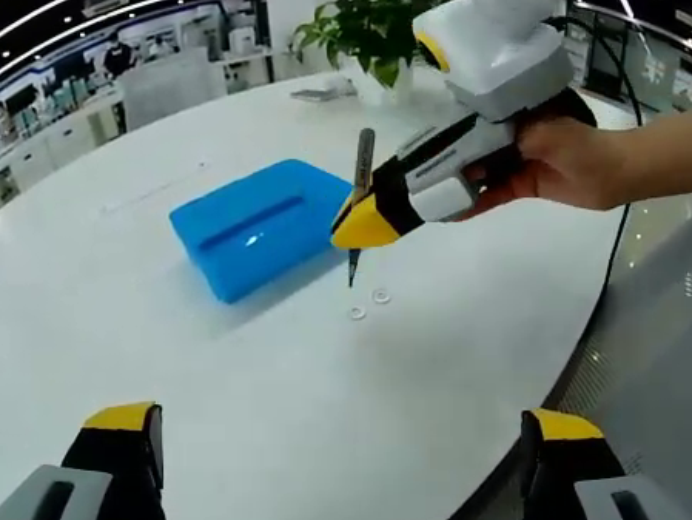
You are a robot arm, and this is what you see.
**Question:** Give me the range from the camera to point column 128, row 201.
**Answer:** It's about 46.1 centimetres away.

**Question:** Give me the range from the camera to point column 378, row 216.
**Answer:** It's about 19.1 centimetres away.

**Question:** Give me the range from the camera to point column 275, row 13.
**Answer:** It's about 267.0 centimetres away.

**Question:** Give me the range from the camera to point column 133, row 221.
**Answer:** It's about 41.0 centimetres away.

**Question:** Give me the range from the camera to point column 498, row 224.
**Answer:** It's about 35.5 centimetres away.

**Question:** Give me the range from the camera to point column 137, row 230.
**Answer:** It's about 39.1 centimetres away.

